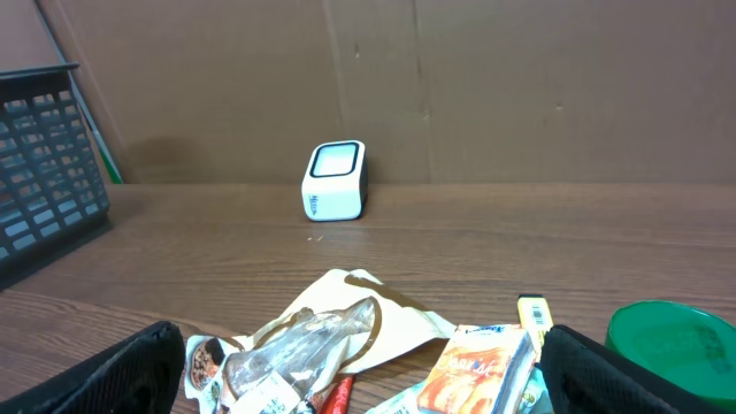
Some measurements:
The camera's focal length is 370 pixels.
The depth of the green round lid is 19.0 cm.
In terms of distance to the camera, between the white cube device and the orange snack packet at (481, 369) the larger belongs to the white cube device.
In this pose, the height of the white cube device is 8.7 cm.
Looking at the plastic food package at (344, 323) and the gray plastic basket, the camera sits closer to the plastic food package.
